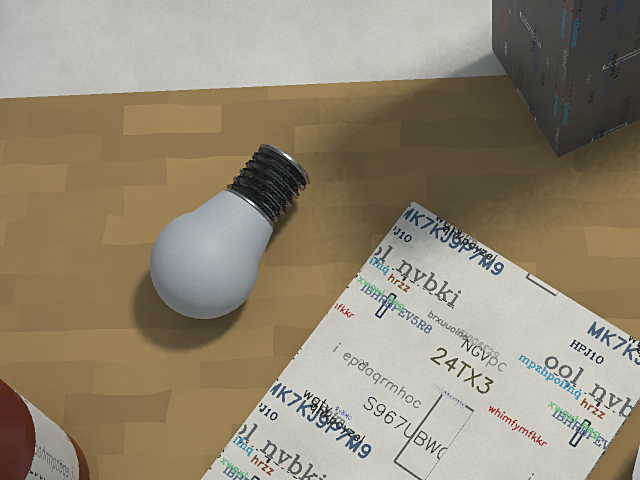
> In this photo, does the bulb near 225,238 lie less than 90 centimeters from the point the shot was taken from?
yes
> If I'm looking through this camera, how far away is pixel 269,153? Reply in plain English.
It's 52 centimeters away.
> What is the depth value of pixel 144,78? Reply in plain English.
Estimated at 58 centimeters.
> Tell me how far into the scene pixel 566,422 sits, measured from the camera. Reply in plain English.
49 centimeters or so.
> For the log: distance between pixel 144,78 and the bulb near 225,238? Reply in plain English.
They're about 11 centimeters apart.
